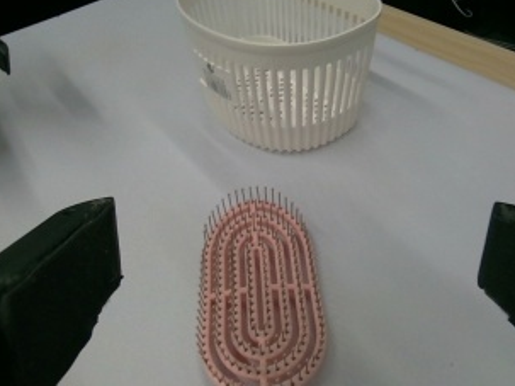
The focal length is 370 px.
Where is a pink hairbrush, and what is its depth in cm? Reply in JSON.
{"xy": [260, 329], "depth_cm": 20.5}
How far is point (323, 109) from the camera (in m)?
0.276
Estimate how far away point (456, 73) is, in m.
0.357
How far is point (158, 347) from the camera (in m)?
0.216
